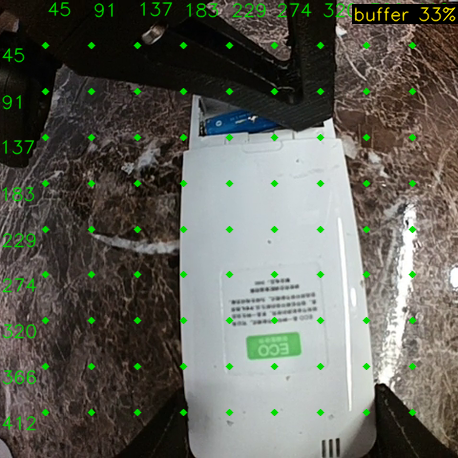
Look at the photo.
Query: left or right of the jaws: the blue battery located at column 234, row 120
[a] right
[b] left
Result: [b]
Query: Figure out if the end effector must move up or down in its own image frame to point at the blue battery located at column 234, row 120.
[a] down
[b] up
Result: [b]
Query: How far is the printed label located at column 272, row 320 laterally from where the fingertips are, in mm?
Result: left by 3 millimetres
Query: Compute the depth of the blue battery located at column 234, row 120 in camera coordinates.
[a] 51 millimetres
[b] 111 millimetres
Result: [b]
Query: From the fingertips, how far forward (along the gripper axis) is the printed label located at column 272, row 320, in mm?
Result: 8 millimetres
